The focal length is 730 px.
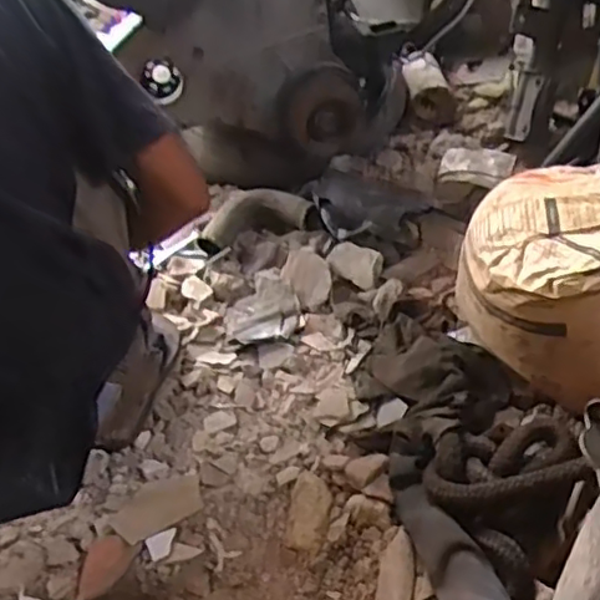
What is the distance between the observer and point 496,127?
1.48 meters

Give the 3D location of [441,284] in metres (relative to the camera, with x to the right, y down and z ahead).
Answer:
(0.235, -0.026, 1.206)

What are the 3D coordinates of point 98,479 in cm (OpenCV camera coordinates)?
(-25.6, 23.3, 97.1)

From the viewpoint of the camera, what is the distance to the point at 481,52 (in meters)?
1.85

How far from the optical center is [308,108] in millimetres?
1313

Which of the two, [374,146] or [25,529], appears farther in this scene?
[374,146]

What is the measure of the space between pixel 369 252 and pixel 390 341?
0.22 m

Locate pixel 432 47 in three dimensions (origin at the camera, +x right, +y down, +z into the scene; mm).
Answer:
(300, -560, 1668)

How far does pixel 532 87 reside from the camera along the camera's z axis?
1.37m

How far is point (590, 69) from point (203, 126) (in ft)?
2.46

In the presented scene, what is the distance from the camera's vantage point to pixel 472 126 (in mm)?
1520

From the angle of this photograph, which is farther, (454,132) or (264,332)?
(454,132)

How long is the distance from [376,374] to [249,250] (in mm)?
432

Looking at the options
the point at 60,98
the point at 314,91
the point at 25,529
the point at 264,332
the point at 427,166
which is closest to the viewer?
the point at 60,98

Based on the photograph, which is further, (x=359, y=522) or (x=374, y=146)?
(x=374, y=146)

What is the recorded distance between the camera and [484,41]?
183.5 centimetres

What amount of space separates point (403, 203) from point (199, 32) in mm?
433

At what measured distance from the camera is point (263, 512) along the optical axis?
34.66 inches

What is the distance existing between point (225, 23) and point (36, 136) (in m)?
0.54

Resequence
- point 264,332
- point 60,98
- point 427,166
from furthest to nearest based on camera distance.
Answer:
1. point 427,166
2. point 264,332
3. point 60,98

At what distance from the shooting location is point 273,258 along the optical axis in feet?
4.32

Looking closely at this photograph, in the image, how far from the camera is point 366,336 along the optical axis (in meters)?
1.10

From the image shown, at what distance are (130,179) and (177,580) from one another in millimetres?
499
